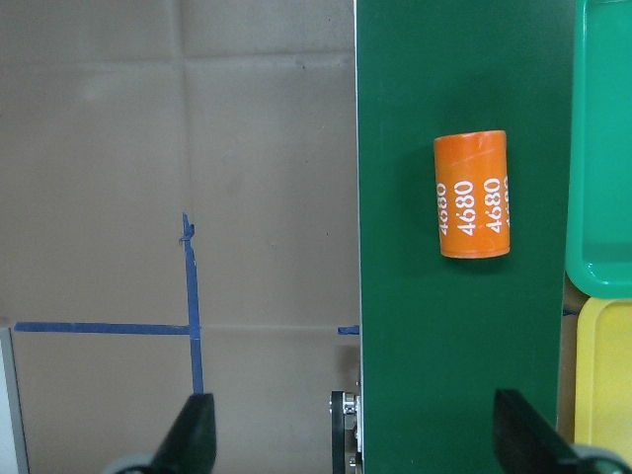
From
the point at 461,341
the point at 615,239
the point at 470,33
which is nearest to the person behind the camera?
the point at 470,33

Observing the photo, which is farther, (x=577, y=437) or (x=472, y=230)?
(x=577, y=437)

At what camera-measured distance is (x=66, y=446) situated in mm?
472

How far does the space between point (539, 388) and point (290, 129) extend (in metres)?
0.290

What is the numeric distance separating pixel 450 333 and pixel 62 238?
36.7cm

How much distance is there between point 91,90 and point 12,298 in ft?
0.730

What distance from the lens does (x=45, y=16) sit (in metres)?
0.410

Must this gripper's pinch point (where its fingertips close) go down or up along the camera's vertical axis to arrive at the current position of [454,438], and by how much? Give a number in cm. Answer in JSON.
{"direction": "down", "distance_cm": 9.9}

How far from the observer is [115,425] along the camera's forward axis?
0.463 meters

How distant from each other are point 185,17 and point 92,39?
89 mm

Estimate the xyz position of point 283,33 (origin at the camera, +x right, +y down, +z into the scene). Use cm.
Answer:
(-3.3, -17.3, 39.2)

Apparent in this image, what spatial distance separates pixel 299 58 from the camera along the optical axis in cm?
39.4

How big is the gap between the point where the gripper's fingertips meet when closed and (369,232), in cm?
18.9

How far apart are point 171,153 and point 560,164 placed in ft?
1.053

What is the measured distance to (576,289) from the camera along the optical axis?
0.396 metres

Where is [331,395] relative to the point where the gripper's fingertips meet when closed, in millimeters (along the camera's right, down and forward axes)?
(-3, 81, 238)

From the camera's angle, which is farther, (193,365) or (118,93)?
(193,365)

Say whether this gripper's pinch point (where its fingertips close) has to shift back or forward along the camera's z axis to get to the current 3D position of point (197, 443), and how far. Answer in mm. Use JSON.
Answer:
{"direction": "back", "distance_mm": 35}

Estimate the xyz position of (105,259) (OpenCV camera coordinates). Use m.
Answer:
(-0.208, 0.024, 0.438)

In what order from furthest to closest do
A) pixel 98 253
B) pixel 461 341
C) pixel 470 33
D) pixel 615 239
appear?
pixel 98 253, pixel 615 239, pixel 461 341, pixel 470 33

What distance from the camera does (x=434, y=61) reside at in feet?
1.037

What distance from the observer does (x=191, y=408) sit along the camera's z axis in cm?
13.3

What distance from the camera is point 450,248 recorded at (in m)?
0.324

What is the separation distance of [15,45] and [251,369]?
14.68 inches

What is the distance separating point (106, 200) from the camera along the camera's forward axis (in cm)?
43.0

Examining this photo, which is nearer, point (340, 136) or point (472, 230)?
point (472, 230)

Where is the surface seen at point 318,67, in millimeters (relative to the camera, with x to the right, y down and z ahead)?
(-3, -143, 393)
